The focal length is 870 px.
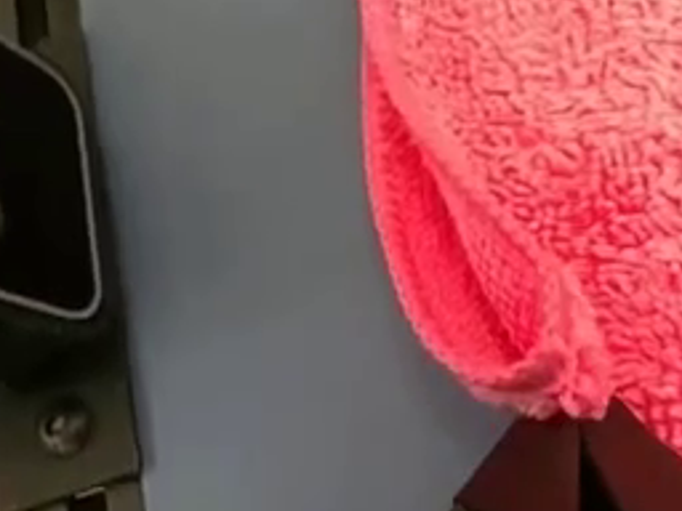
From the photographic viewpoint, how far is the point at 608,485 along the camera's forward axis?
76 mm

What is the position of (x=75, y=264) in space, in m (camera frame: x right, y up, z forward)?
(-0.035, -0.001, 0.122)

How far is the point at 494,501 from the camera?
72mm

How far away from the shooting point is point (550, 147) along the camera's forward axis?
0.106 meters

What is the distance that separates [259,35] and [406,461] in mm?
65

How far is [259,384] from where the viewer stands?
0.377 feet

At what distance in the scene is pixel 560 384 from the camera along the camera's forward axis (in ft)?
0.304

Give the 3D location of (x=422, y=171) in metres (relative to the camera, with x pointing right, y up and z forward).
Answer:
(0.011, 0.011, 0.112)

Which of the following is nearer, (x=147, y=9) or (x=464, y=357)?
(x=464, y=357)

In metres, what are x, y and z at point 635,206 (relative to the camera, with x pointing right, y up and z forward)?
(0.036, 0.006, 0.101)

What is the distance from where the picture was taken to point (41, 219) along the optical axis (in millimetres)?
120

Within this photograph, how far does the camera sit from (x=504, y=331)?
0.336 feet

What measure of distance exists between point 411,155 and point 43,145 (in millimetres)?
50

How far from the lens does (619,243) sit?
0.332 ft

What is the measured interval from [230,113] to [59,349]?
0.040 meters

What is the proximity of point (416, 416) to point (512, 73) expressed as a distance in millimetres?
46

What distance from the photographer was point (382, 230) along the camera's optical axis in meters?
0.110

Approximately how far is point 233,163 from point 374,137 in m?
0.022

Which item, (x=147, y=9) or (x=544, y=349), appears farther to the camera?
(x=147, y=9)
